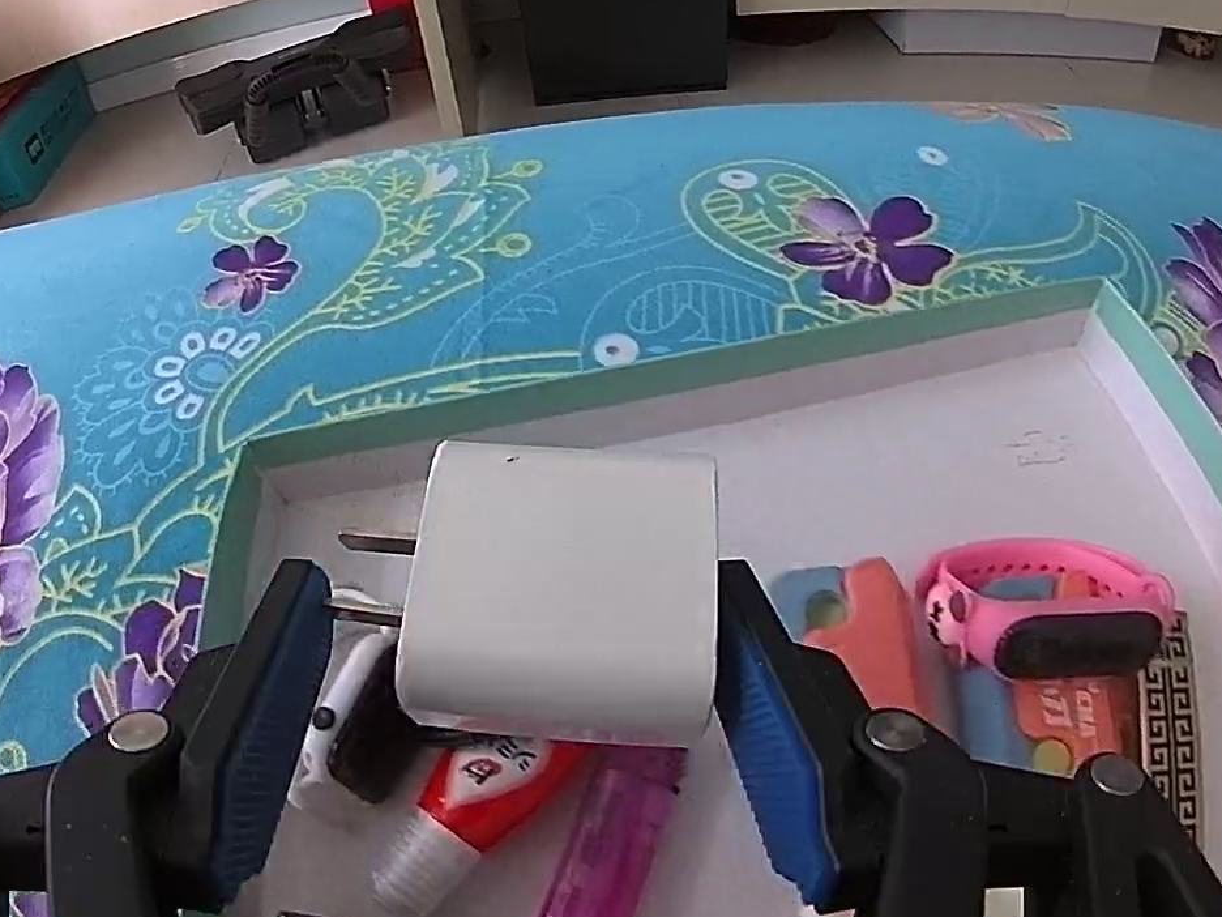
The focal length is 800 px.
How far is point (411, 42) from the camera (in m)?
1.253
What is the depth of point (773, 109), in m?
0.351
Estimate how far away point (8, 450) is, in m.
0.286
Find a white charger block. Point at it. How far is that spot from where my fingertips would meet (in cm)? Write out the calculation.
Where the fingertips would meet: at (513, 592), depth ≈ 12.9 cm
White charger block: at (564, 572), depth ≈ 10.4 cm
Ahead = object depth - fingertip depth = 10.4 - 12.9 = -2.5 cm
Right of the fingertips ≈ 0.7 cm
Down from the fingertips ≈ -1.0 cm
Total distance = √(ahead² + right² + down²) = √((-2.5)² + 0.7² + (-1.0)²) = 2.8 cm
